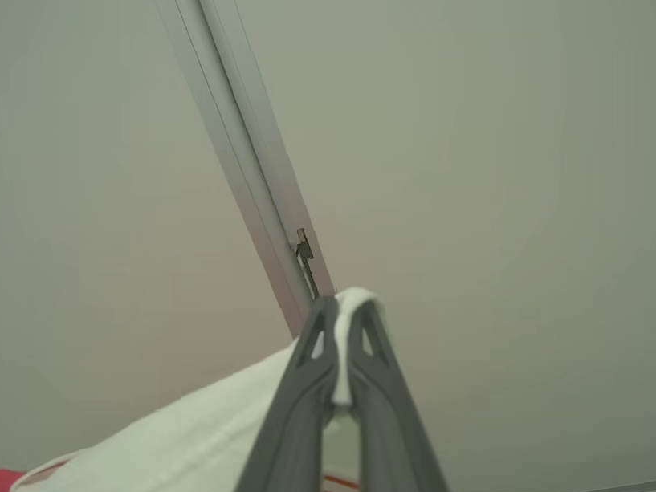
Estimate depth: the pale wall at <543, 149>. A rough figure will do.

37 centimeters

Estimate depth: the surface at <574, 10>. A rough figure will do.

33 centimeters

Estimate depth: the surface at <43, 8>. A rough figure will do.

40 centimeters

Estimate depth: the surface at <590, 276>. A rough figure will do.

39 centimeters

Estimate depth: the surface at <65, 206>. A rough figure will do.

46 centimeters

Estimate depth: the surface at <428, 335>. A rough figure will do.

44 centimeters

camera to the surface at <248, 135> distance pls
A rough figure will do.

41 centimeters

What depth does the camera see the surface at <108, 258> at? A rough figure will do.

47 centimeters

